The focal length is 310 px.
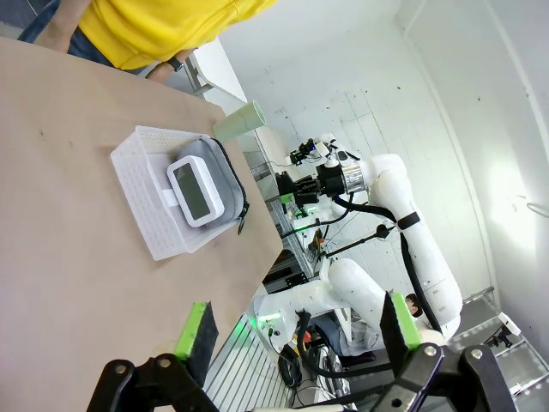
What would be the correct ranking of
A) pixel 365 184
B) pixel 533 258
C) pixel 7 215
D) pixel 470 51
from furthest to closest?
pixel 533 258 → pixel 470 51 → pixel 365 184 → pixel 7 215

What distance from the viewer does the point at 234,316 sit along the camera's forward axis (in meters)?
0.636

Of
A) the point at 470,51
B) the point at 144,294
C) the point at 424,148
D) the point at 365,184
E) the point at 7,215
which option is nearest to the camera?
the point at 7,215

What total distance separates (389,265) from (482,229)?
1.238 meters

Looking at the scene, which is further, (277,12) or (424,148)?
(424,148)

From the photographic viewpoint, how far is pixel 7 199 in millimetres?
255

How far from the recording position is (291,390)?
1008 mm

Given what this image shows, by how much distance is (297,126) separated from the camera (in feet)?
11.424

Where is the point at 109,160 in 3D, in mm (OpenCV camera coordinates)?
(-270, -83, 457)

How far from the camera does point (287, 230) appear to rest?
7.125 feet

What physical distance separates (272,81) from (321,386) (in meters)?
3.241

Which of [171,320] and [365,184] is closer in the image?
[171,320]

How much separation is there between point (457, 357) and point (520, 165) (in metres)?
2.888

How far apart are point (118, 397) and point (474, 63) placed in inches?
116.60

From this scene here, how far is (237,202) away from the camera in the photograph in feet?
2.114

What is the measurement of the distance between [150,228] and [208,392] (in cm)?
42.8

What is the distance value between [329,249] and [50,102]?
10.505 ft

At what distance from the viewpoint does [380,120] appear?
3241 millimetres

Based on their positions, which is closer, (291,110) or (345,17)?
(345,17)

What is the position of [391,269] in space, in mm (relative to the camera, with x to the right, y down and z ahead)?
(1379, 686, 3447)

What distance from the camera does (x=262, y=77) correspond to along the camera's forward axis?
3450 millimetres

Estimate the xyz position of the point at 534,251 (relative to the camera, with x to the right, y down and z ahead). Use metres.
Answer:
(2.489, 0.393, 2.209)

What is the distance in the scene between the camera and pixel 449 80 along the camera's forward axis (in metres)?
2.605
